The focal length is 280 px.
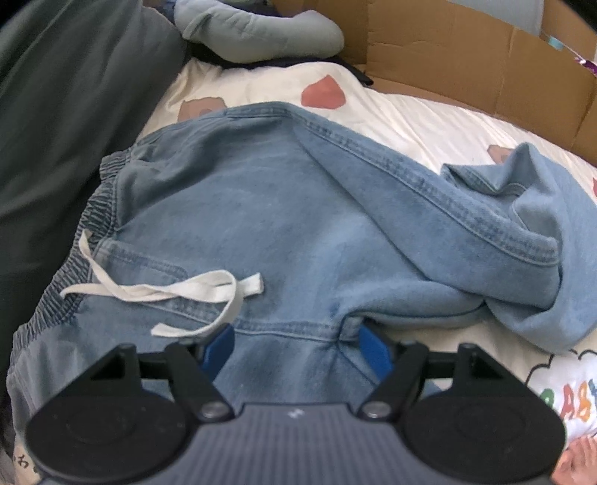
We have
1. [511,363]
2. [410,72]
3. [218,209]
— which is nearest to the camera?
[511,363]

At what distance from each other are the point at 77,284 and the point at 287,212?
0.720 ft

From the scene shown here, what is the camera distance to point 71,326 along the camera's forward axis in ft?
0.71

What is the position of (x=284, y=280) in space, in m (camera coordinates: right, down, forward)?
(-0.009, 0.007, 0.209)

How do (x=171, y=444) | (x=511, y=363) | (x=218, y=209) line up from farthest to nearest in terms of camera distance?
(x=218, y=209) > (x=511, y=363) > (x=171, y=444)

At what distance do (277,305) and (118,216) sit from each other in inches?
7.95

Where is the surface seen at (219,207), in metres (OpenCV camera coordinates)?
(-0.071, -0.059, 0.248)

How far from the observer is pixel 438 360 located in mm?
87

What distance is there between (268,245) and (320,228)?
4.3 centimetres

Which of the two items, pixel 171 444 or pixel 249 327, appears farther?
pixel 249 327

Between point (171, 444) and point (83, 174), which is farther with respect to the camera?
point (83, 174)

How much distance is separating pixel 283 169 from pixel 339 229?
91 mm

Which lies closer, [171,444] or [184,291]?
[171,444]

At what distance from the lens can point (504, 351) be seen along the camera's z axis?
0.567ft

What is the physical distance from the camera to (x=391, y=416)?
60 millimetres

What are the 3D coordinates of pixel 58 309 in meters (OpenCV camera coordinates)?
(-0.248, 0.039, 0.213)

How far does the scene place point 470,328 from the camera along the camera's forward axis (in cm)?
17.5

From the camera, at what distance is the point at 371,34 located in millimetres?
380

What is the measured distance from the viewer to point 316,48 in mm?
319

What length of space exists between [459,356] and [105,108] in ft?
1.30

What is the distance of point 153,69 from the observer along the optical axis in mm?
266

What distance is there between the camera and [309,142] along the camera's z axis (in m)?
0.24

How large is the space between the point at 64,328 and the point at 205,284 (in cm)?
17.6
